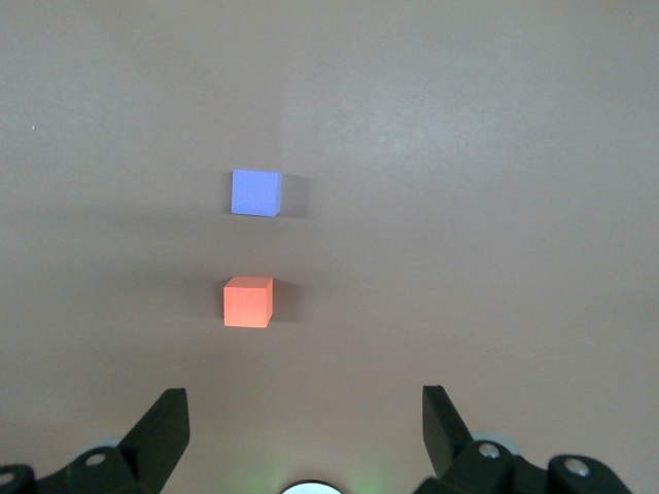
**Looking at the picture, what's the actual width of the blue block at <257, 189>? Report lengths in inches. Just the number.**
2.6

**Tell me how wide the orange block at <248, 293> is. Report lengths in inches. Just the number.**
2.8

